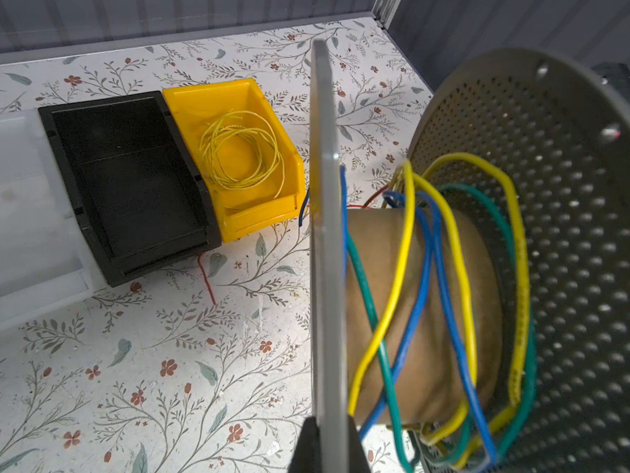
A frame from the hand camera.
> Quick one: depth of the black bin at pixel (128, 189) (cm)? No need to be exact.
The black bin at pixel (128, 189) sits about 41 cm away.
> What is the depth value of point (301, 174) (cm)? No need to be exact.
Estimated at 41 cm.
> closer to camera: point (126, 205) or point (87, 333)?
Point (87, 333) is closer to the camera.
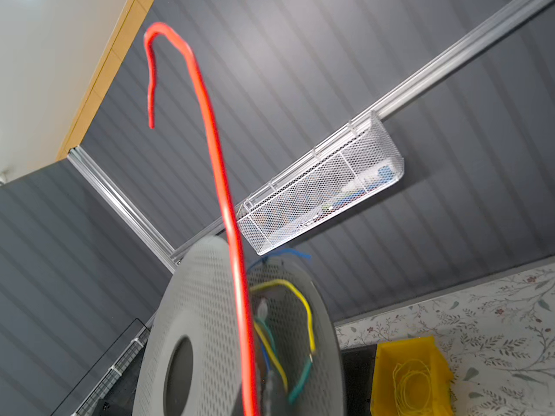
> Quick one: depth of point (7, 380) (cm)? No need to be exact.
Point (7, 380) sits about 62 cm away.
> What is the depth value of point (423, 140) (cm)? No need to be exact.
Estimated at 63 cm.
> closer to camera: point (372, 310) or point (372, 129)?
Point (372, 129) is closer to the camera.
